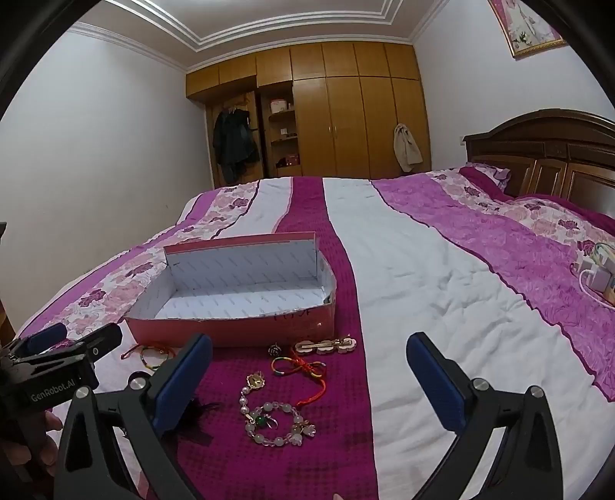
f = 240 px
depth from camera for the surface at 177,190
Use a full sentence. The depth of the surface at 177,190 is 2.279 metres.
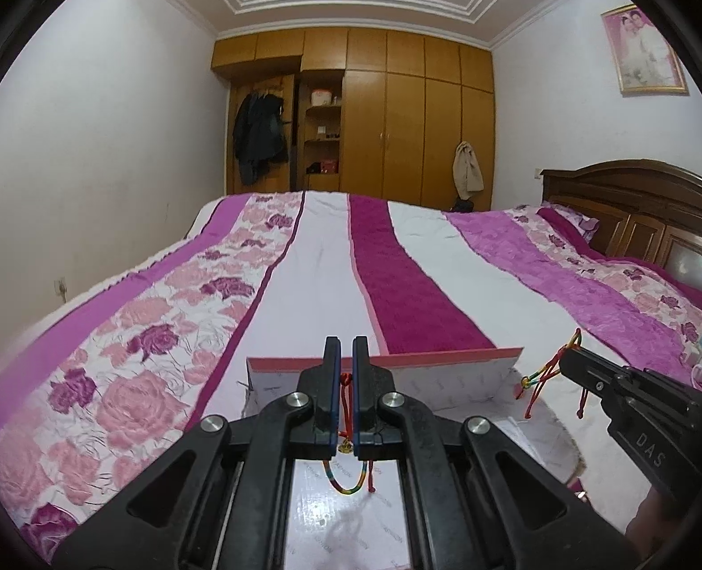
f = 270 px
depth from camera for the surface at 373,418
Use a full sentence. The depth of the surface at 373,418 is 0.076 metres.
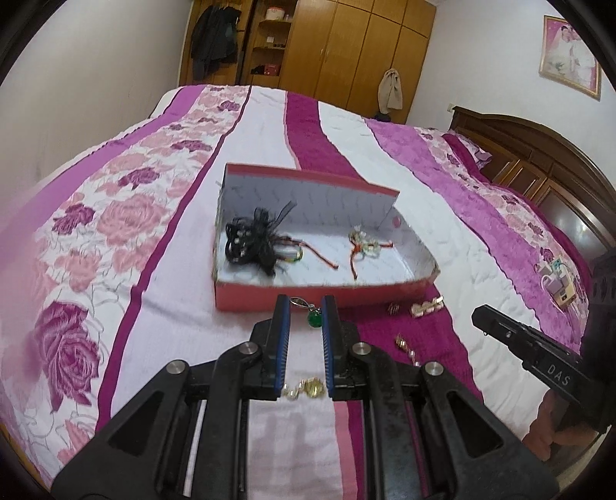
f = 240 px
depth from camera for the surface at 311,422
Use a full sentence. The depth of the surface at 311,422 is 0.153 metres.
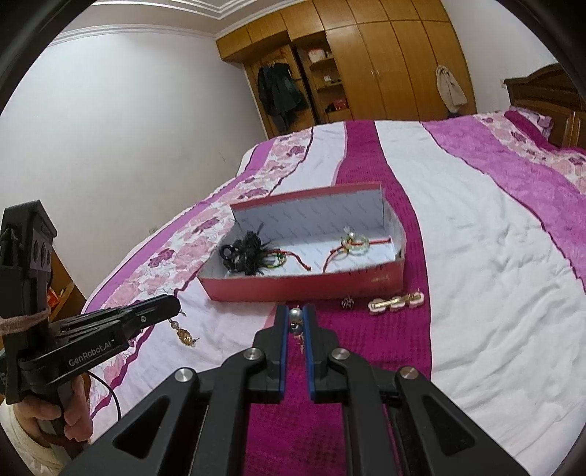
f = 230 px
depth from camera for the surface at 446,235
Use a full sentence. The depth of the surface at 446,235 is 0.278 metres.
